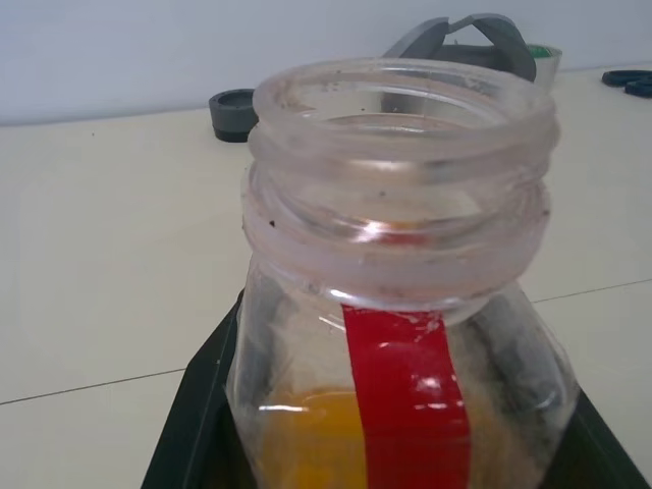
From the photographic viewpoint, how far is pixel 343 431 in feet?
0.210

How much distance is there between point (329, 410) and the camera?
0.066 meters

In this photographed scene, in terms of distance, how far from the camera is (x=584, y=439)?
0.213ft

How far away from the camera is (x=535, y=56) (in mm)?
465

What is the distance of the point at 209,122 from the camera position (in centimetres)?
46.9

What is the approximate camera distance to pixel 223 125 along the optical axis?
409 mm

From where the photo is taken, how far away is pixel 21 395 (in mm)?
193

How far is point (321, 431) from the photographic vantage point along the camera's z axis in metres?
0.063

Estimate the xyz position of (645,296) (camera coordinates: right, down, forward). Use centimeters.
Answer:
(18.0, 2.8, 22.3)

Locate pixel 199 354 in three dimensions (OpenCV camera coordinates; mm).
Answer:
(-25, 21, 79)

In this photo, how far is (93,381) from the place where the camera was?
0.197m
